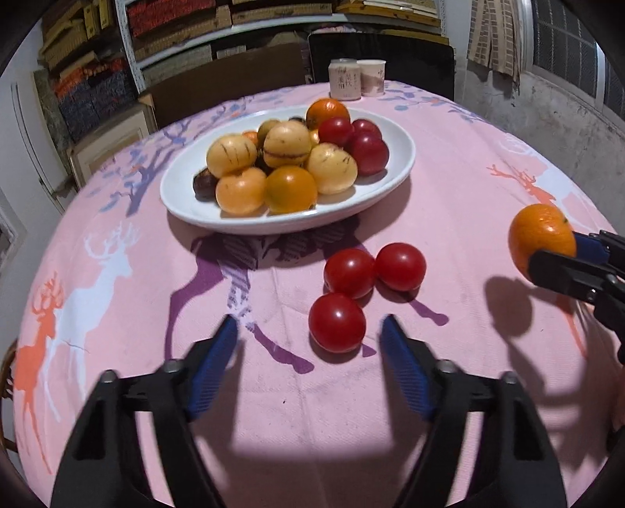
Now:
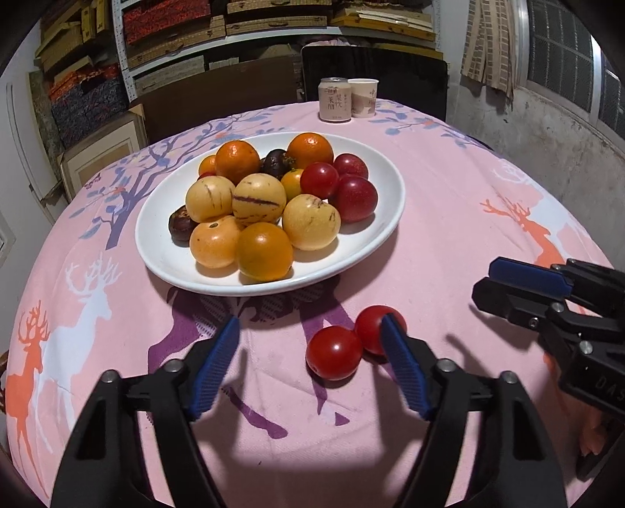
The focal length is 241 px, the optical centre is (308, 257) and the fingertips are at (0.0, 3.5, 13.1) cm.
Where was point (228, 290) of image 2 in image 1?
[257, 223]
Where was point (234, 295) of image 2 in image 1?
[261, 231]
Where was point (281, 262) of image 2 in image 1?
[305, 198]
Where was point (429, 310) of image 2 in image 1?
[444, 252]
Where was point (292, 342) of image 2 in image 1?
[316, 278]
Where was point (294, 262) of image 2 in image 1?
[317, 203]
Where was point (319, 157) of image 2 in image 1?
[335, 118]
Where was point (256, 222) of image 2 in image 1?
[283, 165]
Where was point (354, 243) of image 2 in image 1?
[370, 189]
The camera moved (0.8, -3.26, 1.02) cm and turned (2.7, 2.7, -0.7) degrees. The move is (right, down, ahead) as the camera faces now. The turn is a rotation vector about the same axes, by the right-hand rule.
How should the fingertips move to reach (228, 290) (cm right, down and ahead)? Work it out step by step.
In image 1: (257, 223)
Lens distortion: small
With the camera's turn undone = (257, 223) rotated by (-2.7, -2.7, 0.7) degrees = (246, 234)
Shift in y = 234 − 290 = -56 px
Pixels from centre = 234 − 257 = -23 px
Depth = (focal length × move down − pixels from centre × move ahead) / shift = (241 × (-3.26) − (-23) × 1.02) / (-56) = (-785.66 − (-23.46)) / (-56) = -762.2 / (-56) = 13.6 cm
Right of the camera ≈ -4.7 cm
Down from the camera ≈ 1.9 cm
Offset = (right, down, depth) − fingertips = (-4.7, 1.9, 13.6) − (0.0, 3.5, 13.1) = (-4.7, -1.6, 0.5) cm
Between the fingers? maybe
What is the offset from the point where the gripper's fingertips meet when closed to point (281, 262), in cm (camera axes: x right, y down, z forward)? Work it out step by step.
In image 1: (305, 198)
Lens distortion: small
With the camera's turn undone = (305, 198) rotated by (-2.7, -2.7, 0.7) degrees = (294, 210)
Shift in y = 210 − 262 = -52 px
Pixels from centre = 210 − 257 = -47 px
Depth = (focal length × move down − pixels from centre × move ahead) / shift = (241 × (-3.26) − (-47) × 1.02) / (-52) = (-785.66 − (-47.94)) / (-52) = -737.72 / (-52) = 14.2 cm
Right of the camera = (x − centre x) × depth / focal length = (281 − 308) × 14.2 / 241 = -1.6 cm
Down from the camera = (y − centre y) × depth / focal length = (262 − 257) × 14.2 / 241 = 0.3 cm
Offset = (right, down, depth) − fingertips = (-1.6, 0.3, 14.2) − (0.0, 3.5, 13.1) = (-1.6, -3.2, 1.1) cm
Between the fingers? no
